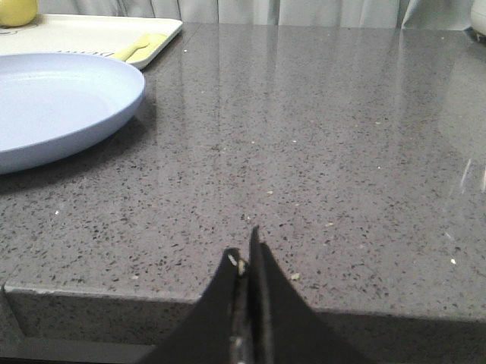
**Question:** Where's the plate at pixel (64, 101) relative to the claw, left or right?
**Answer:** left

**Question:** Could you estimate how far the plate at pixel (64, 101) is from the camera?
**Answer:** roughly 36.0 centimetres

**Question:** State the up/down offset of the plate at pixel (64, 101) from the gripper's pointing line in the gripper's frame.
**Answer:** up 0.8 centimetres

